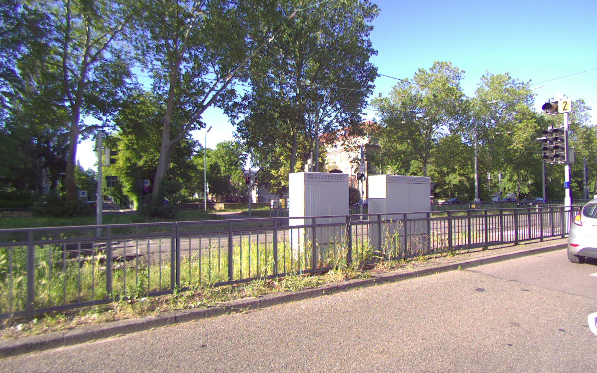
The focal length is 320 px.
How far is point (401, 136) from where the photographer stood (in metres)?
40.1

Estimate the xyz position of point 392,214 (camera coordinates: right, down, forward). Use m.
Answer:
(1.93, 0.55, 6.48)

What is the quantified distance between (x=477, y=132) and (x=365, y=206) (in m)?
45.6

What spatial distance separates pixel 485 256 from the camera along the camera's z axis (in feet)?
22.1

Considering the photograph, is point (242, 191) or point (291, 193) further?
point (242, 191)

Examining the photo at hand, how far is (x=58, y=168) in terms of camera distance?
132 ft

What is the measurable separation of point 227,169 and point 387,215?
69.3 metres

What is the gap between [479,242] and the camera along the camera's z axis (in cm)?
761

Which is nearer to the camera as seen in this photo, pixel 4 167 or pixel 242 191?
pixel 4 167

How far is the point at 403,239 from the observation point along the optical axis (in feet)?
20.8

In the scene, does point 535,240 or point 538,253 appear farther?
point 535,240

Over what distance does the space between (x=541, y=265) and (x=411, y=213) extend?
2.73 metres

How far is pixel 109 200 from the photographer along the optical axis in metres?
22.1

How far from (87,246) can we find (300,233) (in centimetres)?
670

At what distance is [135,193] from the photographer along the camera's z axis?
160ft

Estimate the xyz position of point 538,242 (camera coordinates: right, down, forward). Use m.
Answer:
(6.25, 1.41, 8.24)

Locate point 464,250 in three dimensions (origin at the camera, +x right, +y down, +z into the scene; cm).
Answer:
(377, 139, 719)

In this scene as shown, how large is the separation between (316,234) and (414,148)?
3549 cm

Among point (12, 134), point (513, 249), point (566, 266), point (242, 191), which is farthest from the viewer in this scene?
point (242, 191)

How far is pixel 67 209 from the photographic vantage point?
19744 millimetres

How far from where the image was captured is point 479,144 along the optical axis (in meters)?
42.3

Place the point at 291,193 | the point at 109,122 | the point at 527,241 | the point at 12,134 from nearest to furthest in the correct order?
the point at 291,193 < the point at 527,241 < the point at 109,122 < the point at 12,134

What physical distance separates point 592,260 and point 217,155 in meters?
68.8
